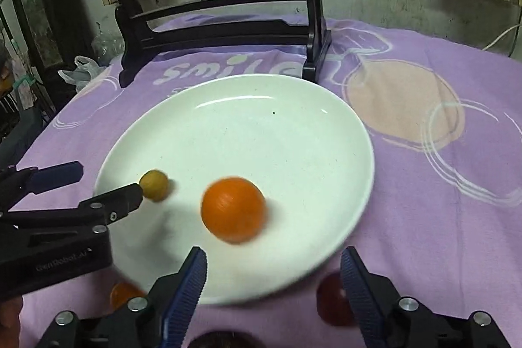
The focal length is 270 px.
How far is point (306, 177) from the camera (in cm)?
22.9
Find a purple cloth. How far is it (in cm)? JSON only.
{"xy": [486, 211], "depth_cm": 18.0}
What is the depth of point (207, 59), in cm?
39.5
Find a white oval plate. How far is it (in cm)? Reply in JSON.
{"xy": [284, 133], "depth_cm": 26.7}
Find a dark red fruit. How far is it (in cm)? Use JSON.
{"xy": [334, 309], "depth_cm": 14.7}
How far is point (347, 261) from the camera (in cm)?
11.0
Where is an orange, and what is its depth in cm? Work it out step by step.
Location: (233, 205)
Edges: (200, 210), (266, 210)
Span in pixels = 266 - 200 = 66 px
Real span: about 4.5 cm
Depth = focal length * real span / span in pixels = 270 * 4.5 / 66 = 18.4 cm
